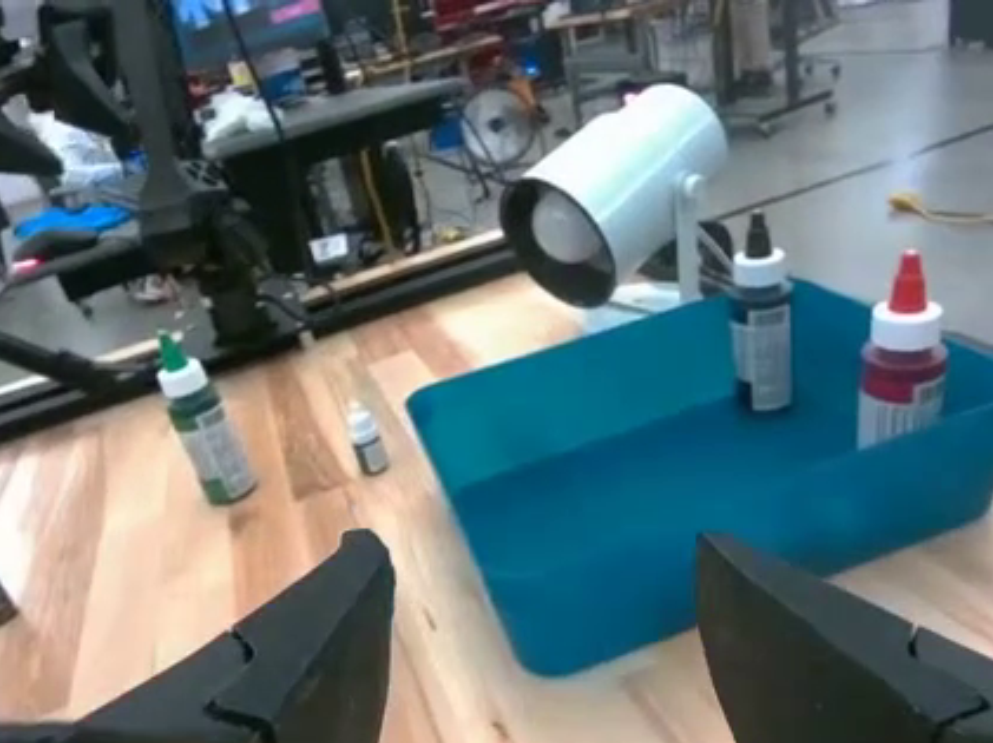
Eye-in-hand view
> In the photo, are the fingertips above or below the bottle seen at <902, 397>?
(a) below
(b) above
(a)
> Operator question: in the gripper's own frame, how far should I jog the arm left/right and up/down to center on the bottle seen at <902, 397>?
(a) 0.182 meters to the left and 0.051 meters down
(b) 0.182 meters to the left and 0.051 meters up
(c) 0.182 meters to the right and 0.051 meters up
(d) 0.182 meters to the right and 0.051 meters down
(d)
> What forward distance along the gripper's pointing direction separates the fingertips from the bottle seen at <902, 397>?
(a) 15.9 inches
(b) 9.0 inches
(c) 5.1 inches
(b)
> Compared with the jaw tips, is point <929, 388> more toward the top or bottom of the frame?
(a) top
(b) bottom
(a)
